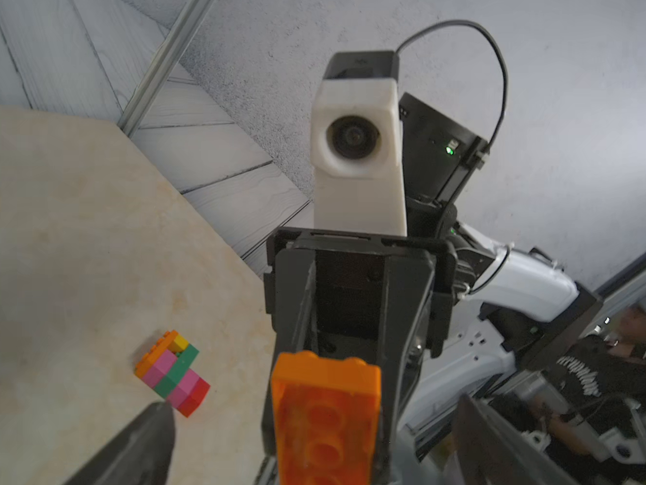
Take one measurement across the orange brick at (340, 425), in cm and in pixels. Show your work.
Physical span ≈ 3.0 cm
Opposite edges: (275, 425), (378, 425)
Span in pixels = 378 − 275 = 103 px
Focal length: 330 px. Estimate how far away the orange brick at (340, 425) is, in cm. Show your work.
Depth = focal length × physical span ÷ span in pixels = 330 × 3.0 ÷ 103 = 9.6 cm
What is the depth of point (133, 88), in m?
0.793
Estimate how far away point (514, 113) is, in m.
0.638
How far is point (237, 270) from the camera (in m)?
0.738
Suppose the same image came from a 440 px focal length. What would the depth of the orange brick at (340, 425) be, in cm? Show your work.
Depth = focal length × physical span ÷ span in pixels = 440 × 3.0 ÷ 103 = 12.8 cm
